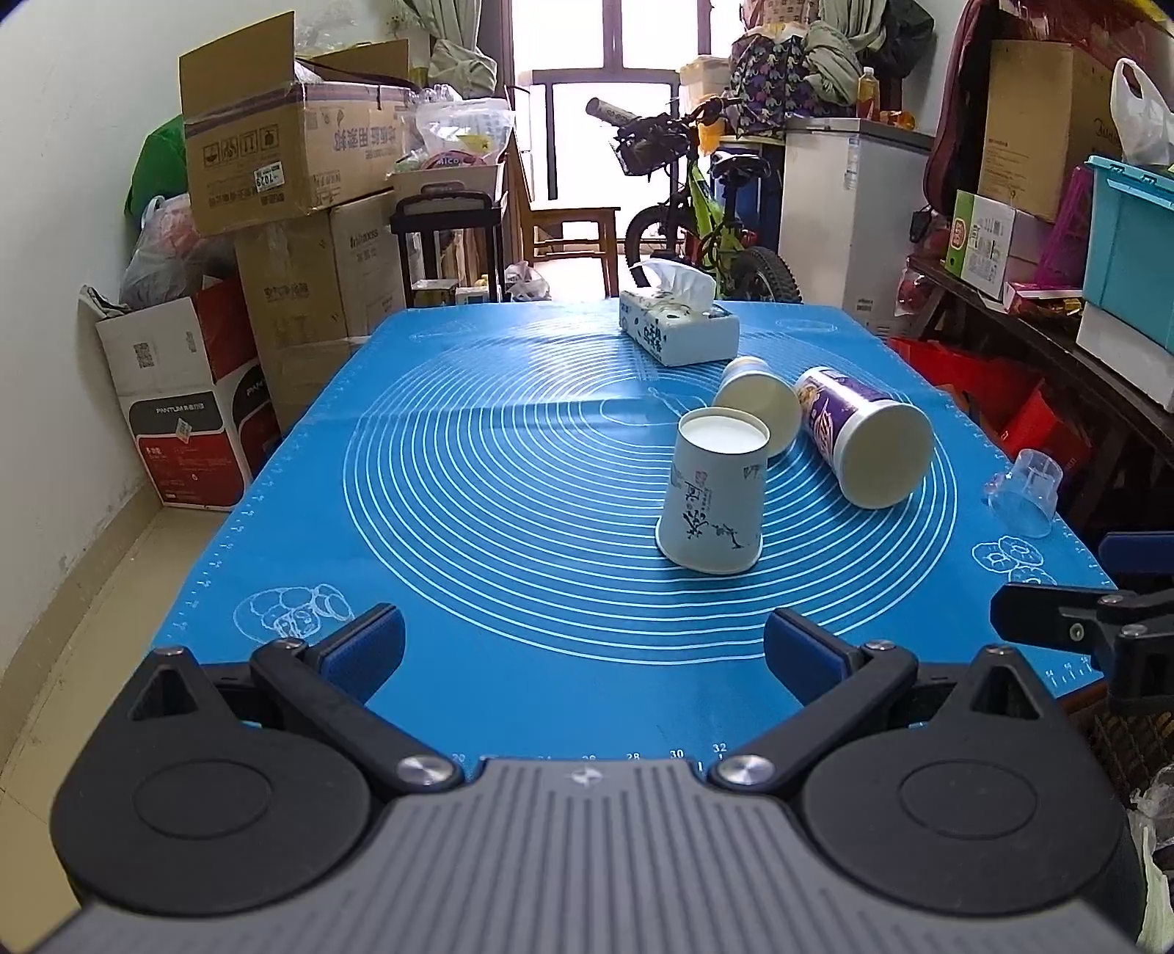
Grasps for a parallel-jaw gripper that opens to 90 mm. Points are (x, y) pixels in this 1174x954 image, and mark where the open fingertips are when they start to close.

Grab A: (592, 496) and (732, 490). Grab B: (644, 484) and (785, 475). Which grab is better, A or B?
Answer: B

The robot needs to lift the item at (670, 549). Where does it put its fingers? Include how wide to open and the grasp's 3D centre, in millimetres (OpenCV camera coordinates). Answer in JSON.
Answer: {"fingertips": [[653, 471], [781, 489]], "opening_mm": 75, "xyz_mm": [74, 1, 309]}

